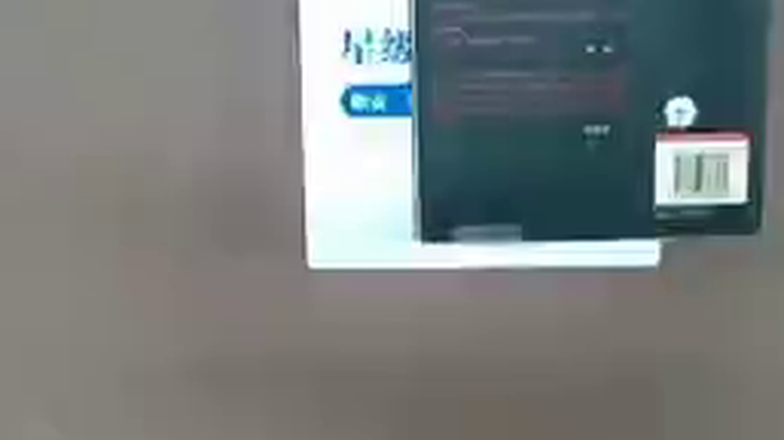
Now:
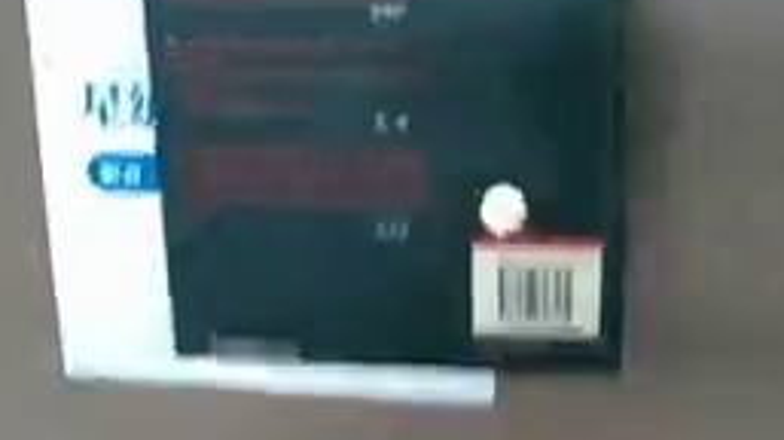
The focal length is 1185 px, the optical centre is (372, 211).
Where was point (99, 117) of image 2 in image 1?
[354, 57]
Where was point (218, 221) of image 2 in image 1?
[462, 129]
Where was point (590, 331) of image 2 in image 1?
[740, 200]
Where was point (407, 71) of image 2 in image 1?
[611, 12]
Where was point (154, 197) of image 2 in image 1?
[400, 116]
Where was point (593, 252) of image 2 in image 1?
[743, 142]
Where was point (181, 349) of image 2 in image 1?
[424, 237]
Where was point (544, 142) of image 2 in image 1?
[710, 62]
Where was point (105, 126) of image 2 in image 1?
[359, 64]
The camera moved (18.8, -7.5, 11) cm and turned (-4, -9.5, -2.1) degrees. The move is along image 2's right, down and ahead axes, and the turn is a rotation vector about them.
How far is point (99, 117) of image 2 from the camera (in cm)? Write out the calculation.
Match in image 1: (354, 57)
Lens distortion: small
With the camera's turn undone = (354, 57) rotated by (4, 9.5, 2.1) degrees = (560, -27)
Shift in x = 560 - 99 = 461 px
Pixels from centre = 560 - 372 = 188 px
Depth = (focal length · move right - pixels from centre · move ahead) / shift = (1185 · 18.8 - 188 · 11) / 461 = (22278 - 2068) / 461 = 20210 / 461 = 43.8 cm
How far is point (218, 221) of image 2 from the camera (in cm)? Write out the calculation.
Match in image 1: (462, 129)
Lens distortion: small
With the camera's turn undone = (462, 129) rotated by (4, 9.5, 2.1) degrees = (670, 49)
Shift in x = 670 - 218 = 452 px
Pixels from centre = 670 - 372 = 298 px
Depth = (focal length · move right - pixels from centre · move ahead) / shift = (1185 · 18.8 - 298 · 11) / 452 = (22278 - 3278) / 452 = 19000 / 452 = 42.0 cm
